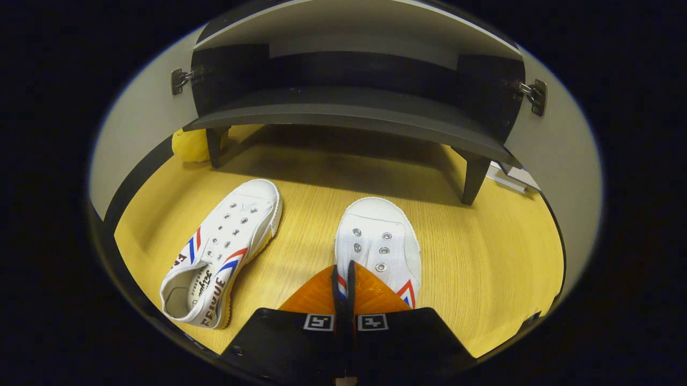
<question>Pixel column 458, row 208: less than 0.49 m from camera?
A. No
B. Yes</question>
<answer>B</answer>
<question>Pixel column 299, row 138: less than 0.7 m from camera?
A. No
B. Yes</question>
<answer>B</answer>
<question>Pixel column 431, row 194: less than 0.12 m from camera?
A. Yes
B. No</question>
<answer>B</answer>
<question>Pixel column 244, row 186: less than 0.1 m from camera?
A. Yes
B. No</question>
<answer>B</answer>
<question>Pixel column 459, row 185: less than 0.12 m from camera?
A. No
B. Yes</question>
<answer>A</answer>
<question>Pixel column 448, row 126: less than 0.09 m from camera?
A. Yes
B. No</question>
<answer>B</answer>
